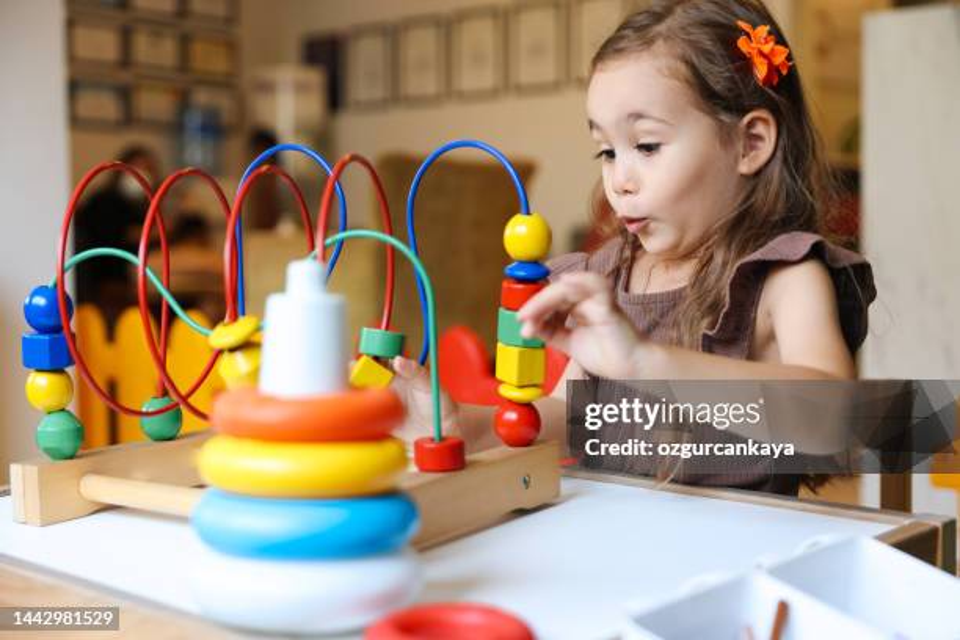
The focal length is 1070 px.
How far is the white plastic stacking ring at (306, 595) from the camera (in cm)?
44.5
